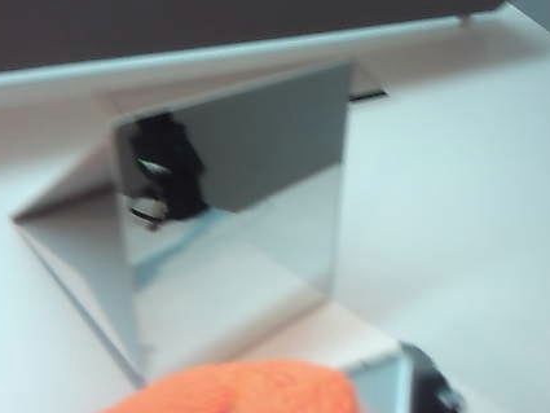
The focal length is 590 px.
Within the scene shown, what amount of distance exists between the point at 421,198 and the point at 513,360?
0.729 ft

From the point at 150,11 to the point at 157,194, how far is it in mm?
402

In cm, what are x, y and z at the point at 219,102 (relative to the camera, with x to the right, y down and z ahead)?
(-3.4, -6.3, 36.6)

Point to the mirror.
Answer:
[260, 175]

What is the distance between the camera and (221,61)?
0.804m

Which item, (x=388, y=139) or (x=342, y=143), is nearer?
(x=342, y=143)

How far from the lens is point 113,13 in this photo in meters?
0.668

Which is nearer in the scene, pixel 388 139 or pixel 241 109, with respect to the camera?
pixel 241 109

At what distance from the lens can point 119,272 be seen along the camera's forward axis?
515mm

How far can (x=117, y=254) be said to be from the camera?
0.531 metres

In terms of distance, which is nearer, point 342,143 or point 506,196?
point 342,143

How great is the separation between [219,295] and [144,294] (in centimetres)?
7.1

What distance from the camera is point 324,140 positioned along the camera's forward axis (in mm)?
453

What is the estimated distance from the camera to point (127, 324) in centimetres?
46.8

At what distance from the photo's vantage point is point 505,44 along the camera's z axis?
1.071 meters

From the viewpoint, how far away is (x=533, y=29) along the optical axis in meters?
1.156

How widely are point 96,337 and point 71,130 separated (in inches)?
10.13

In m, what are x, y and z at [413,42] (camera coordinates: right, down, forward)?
(0.233, -0.276, 0.987)
